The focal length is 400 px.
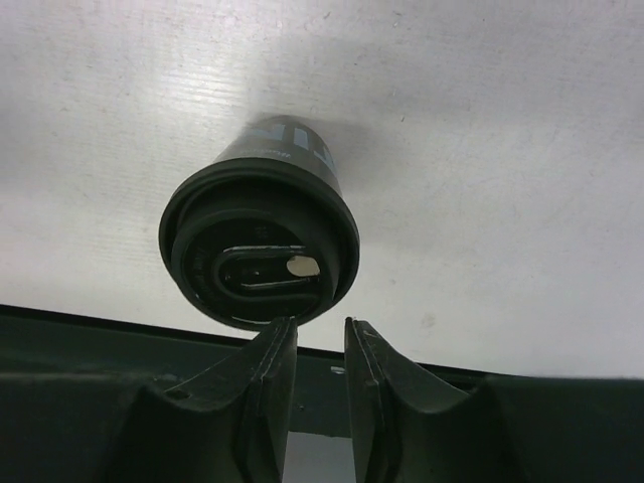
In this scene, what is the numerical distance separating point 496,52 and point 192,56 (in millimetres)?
172

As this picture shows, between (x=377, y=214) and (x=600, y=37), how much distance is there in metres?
0.163

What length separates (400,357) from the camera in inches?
3.38

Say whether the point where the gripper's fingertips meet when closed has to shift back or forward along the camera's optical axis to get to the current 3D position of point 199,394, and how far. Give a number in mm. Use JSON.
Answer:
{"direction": "back", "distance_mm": 105}

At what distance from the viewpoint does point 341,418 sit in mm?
443

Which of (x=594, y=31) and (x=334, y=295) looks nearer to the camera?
(x=334, y=295)

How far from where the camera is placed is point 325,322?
357 millimetres

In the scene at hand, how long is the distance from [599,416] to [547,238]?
31.0 centimetres

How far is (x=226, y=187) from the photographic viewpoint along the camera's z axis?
158mm

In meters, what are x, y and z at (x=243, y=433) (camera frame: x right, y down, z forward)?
(-0.013, 0.034, 0.068)

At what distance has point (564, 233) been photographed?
0.975 feet

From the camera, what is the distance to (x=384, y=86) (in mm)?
233

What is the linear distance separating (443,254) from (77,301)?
0.323m

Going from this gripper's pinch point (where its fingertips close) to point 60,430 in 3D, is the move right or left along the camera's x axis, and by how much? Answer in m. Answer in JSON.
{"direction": "left", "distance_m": 0.017}

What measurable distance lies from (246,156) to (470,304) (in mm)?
264

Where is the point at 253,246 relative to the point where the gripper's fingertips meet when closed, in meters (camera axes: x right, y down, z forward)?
(-0.025, -0.016, 0.015)

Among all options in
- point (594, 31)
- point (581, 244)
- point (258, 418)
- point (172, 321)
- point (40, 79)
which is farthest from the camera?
point (172, 321)

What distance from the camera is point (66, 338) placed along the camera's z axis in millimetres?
382

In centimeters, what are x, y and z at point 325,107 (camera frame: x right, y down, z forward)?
(0.3, -8.1, 24.2)

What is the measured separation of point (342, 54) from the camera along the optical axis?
8.77 inches

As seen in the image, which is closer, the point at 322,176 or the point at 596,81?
the point at 322,176

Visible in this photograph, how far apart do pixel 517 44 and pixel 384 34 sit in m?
0.074

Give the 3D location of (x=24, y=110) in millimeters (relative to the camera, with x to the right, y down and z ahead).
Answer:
(-186, -82, 247)

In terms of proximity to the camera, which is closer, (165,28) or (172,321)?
(165,28)

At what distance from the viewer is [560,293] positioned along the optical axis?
0.337 metres

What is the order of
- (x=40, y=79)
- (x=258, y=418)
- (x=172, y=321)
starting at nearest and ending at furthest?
(x=258, y=418) → (x=40, y=79) → (x=172, y=321)

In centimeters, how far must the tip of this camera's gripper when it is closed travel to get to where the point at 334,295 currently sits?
3.8
